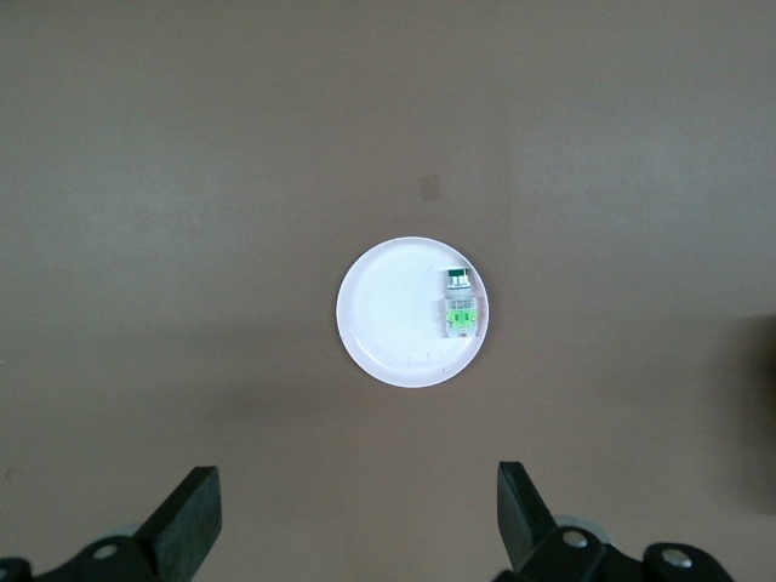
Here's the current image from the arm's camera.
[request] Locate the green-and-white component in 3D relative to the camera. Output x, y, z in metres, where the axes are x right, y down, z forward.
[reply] 0.079, 0.009, 0.552
